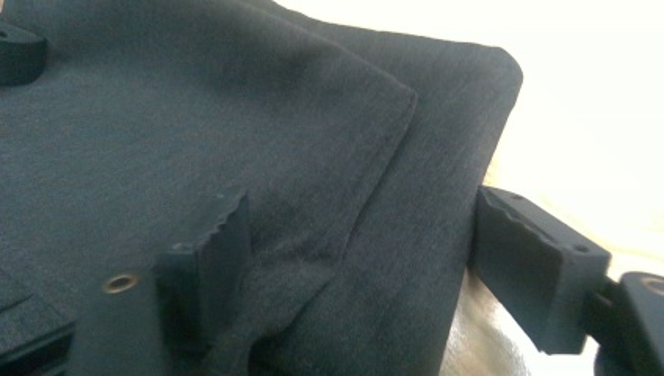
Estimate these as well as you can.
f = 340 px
Is the camera more than 0.07 m away from the skirt at [194, 101]?

yes

Could you work out the distance between the skirt at [194, 101] and the spot at [259, 321] (m)? Digits only.

0.100

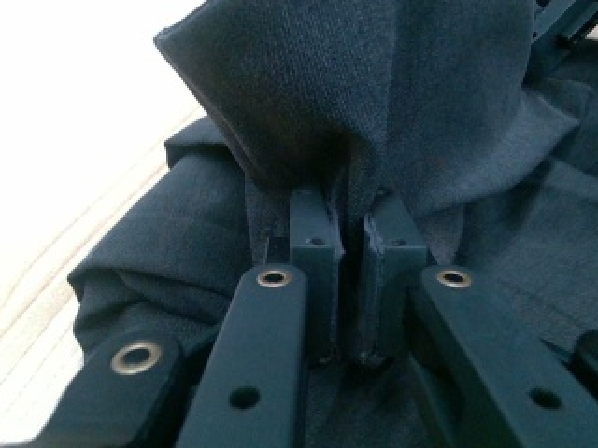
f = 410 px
Is the camera more than 0.2 m away from the spot at [268, 34]?

no

Could you work out the distance between the spot at [114, 219] and the garment at [339, 112] (m)? Digits only.

0.121

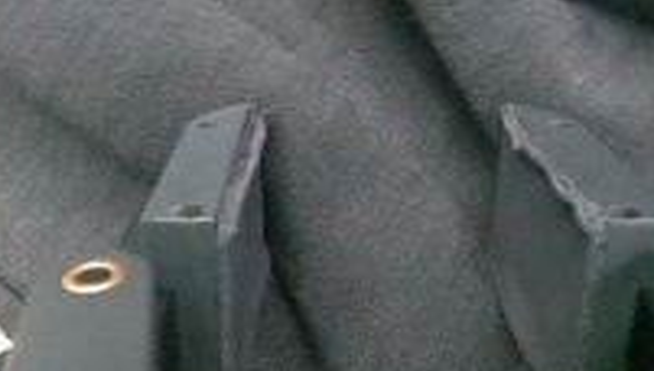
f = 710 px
Is the camera more than 0.087 m away from the spot at [60, 128]?

yes

Could you work out the distance between the spot at [577, 278] and the spot at [382, 366] (m)? Digits only.

0.034

